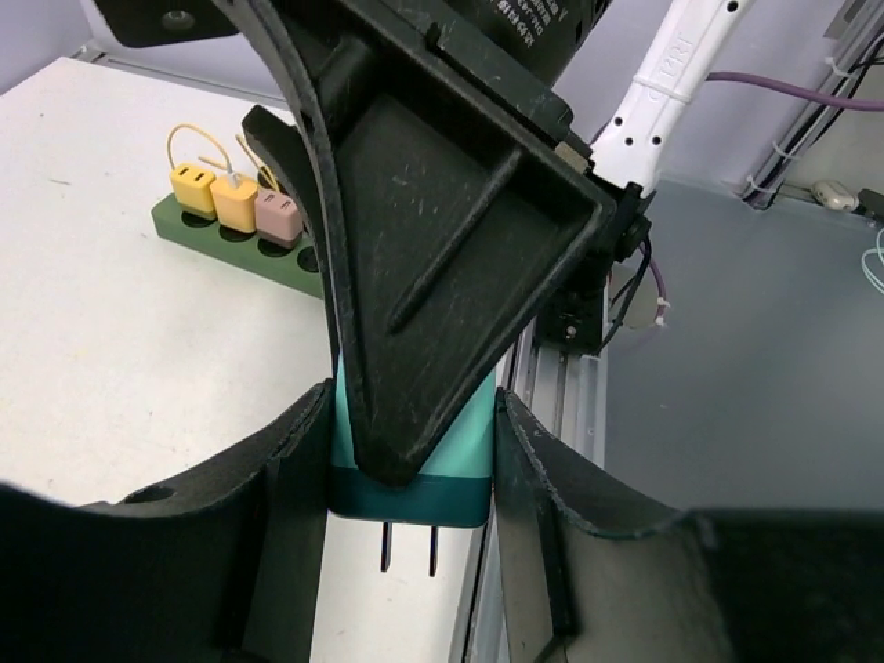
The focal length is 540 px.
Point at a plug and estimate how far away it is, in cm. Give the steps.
Location: (191, 180)
Opposite edges: (192, 164), (194, 213)
Size in the image = sqrt((194 - 192)^2 + (213 - 164)^2) = 49 px
Real size ≈ 4.7 cm
Distance from the camera = focal length * real size / size in the image = 540 * 4.7 / 49 = 51.8 cm
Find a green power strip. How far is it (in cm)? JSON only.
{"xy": [293, 268], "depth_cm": 53.5}
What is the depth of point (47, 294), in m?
0.510
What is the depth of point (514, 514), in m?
0.100
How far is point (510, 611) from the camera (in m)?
0.104
